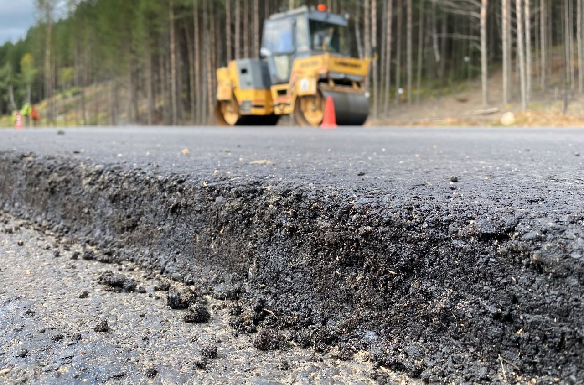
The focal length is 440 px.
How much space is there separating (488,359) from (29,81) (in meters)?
54.4

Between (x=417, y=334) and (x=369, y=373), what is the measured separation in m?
0.14

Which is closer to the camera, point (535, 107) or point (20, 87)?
point (535, 107)

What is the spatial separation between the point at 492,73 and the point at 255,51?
16.3 m

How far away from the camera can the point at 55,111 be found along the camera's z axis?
42875 mm

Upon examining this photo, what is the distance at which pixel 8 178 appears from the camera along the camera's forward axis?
262 centimetres

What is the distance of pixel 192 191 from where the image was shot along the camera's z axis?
155 centimetres

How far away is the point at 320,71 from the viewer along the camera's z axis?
32.3 ft

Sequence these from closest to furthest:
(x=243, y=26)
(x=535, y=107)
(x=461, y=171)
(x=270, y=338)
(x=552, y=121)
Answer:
(x=270, y=338), (x=461, y=171), (x=552, y=121), (x=535, y=107), (x=243, y=26)

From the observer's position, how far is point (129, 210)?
1.74 metres

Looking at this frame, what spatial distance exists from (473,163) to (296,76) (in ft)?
28.9

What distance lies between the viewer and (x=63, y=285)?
4.70 feet

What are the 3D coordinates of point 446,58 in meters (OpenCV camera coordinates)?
(11.31, -9.85, 32.16)

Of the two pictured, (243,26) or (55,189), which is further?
(243,26)

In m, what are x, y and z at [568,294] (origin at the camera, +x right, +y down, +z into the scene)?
(0.49, 0.18, 0.77)

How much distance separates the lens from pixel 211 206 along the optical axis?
147cm

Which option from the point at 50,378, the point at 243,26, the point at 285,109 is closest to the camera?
the point at 50,378

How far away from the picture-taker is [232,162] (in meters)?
2.09

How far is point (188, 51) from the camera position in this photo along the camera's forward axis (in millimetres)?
26609

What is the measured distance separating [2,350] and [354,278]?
84 cm

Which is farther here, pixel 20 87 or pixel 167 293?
pixel 20 87

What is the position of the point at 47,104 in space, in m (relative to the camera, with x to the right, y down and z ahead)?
(-23.56, -8.46, 42.25)

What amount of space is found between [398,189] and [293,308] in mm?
465
